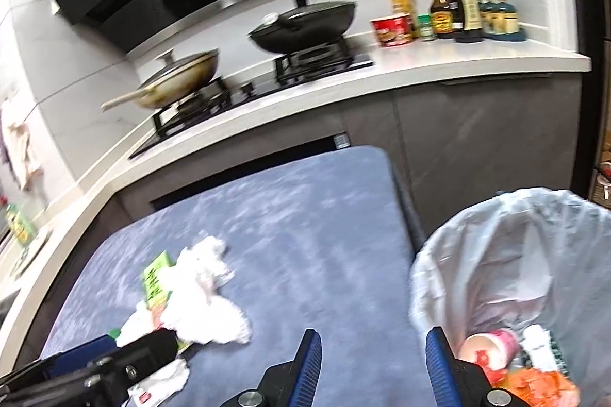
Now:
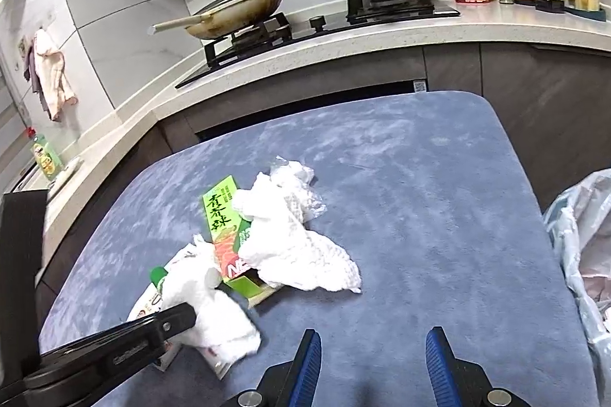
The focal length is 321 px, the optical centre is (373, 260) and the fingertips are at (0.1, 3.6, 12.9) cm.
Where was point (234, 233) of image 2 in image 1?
[163, 302]
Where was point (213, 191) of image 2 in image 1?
[152, 265]
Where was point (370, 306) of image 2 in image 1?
[255, 353]
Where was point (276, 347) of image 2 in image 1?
[193, 388]
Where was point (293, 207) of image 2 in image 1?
[203, 279]
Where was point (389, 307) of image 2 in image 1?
[268, 352]
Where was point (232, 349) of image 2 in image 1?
[165, 387]
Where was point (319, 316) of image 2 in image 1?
[222, 363]
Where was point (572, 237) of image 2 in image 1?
[424, 278]
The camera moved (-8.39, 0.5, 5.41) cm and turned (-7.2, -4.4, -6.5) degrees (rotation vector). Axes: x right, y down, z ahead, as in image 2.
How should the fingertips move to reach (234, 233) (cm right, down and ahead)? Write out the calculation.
Same point in image 1: (163, 302)
Lens distortion: too large to triangulate
Depth by eye ≈ 24.2 cm
Right of the camera ≈ -11.2 cm
Down from the camera ≈ -2.2 cm
Offset = (right, down, depth) − fingertips = (-11.2, -2.2, 24.2) − (0.1, 3.6, 12.9) = (-11.3, -5.8, 11.3) cm
Between the fingers? no
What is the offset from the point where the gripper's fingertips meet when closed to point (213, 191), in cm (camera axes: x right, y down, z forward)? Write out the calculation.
Same point in image 1: (152, 265)
Lens distortion: too large to triangulate
Depth by eye ≈ 29.8 cm
Right of the camera ≈ -16.5 cm
Down from the camera ≈ -7.1 cm
Offset = (right, down, depth) − fingertips = (-16.5, -7.1, 29.8) − (0.1, 3.6, 12.9) = (-16.6, -10.7, 16.9) cm
Between the fingers? no
